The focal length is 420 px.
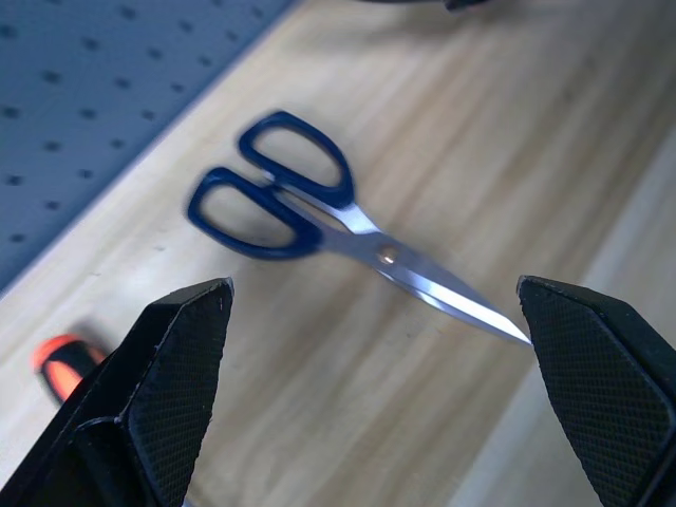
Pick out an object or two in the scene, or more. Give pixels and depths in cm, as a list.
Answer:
- scissors [307, 206]: 21.5 cm

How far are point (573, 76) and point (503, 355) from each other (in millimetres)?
157

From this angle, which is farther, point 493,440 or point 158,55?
point 158,55

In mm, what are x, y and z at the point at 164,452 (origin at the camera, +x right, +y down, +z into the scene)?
(-28, 32, 66)

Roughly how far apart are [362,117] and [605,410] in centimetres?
19.8

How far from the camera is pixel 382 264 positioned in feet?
0.633

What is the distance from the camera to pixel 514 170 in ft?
0.673

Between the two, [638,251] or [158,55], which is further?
[158,55]

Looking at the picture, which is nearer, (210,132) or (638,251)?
(638,251)

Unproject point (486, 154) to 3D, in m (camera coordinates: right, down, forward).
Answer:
(0.076, -0.052, 0.211)

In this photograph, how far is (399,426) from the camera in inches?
6.70

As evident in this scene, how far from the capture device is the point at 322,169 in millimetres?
224

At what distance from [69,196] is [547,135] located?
27.0 cm

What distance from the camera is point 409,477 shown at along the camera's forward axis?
6.42 inches

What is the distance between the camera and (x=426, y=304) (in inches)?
7.35

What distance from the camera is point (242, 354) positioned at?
19.3 cm

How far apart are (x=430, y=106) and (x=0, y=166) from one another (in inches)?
8.90

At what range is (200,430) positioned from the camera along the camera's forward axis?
0.080m
